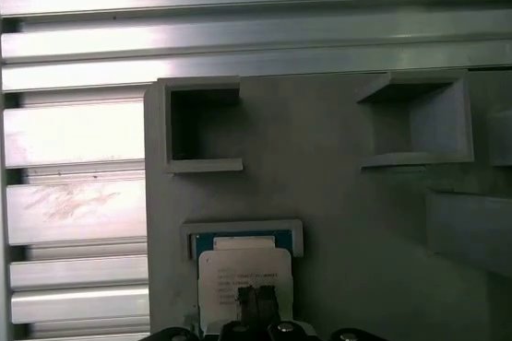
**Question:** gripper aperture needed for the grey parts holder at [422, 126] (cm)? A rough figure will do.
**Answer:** 5 cm

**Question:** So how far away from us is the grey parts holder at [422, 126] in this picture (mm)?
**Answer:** 175 mm

